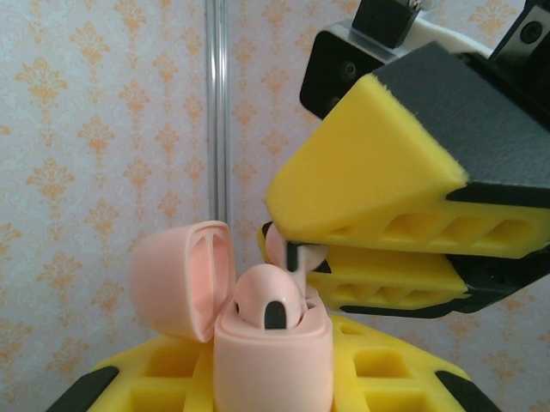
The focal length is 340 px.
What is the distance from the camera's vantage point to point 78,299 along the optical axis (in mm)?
478

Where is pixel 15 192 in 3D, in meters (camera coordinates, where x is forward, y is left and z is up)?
(0.394, 0.301, 0.017)

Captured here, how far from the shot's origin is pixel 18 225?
40.0 cm

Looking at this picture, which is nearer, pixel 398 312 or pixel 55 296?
pixel 398 312

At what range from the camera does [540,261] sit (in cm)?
10.0

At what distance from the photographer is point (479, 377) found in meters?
0.575

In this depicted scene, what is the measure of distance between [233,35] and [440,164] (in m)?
0.723

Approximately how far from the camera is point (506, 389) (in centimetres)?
56.0

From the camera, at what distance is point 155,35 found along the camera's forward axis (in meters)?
0.561

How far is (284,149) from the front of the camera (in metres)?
0.675

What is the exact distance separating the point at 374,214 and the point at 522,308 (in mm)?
624

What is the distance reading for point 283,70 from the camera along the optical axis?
0.654 meters

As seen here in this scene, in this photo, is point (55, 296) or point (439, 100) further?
point (55, 296)

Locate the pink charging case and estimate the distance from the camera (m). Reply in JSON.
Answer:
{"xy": [271, 361], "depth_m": 0.050}

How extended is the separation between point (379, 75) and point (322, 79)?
0.090 meters

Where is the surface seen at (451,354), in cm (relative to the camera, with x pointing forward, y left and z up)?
(59.0, -31.8, -26.0)

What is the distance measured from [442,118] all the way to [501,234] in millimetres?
33

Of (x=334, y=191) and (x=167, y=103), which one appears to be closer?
(x=334, y=191)
